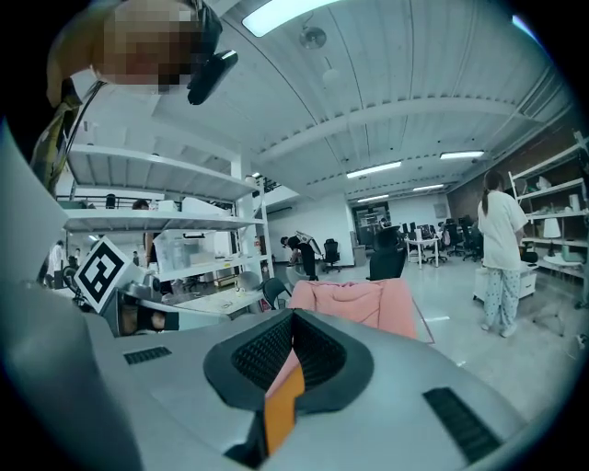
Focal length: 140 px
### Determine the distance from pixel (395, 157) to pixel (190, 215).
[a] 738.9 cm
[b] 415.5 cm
b

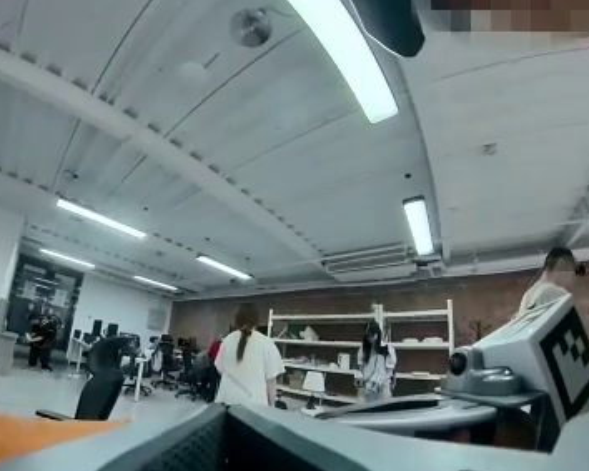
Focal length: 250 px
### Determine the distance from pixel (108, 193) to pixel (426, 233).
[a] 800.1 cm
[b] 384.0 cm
b

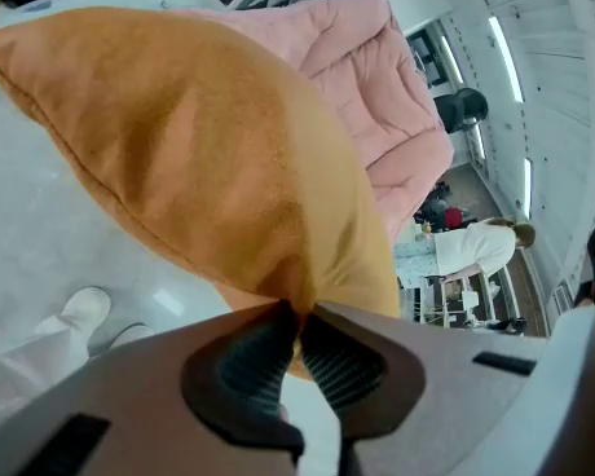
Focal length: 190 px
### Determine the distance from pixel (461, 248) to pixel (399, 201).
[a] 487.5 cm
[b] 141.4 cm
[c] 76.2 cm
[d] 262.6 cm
b

